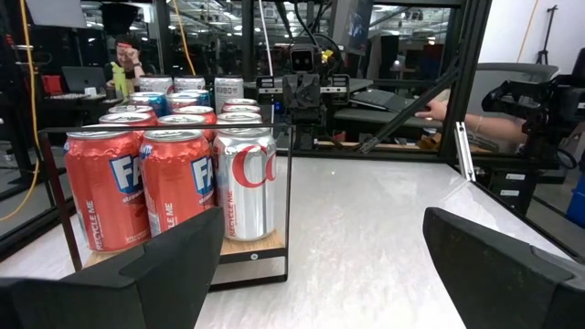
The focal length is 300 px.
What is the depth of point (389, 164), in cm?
73.1
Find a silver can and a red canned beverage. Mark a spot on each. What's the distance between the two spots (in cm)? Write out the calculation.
Silver can: at (244, 145), depth ~ 28.2 cm
Red canned beverage: at (175, 150), depth ~ 25.9 cm
Difference across the image ~ 5.7 cm
Depth difference = 28.2 - 25.9 = 2.3 cm
Straight-line distance = sqrt(difference across the image**2 + depth difference**2) = sqrt(5.7**2 + 2.3**2) = 6.1 cm
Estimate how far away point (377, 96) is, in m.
1.235
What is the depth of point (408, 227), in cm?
45.5
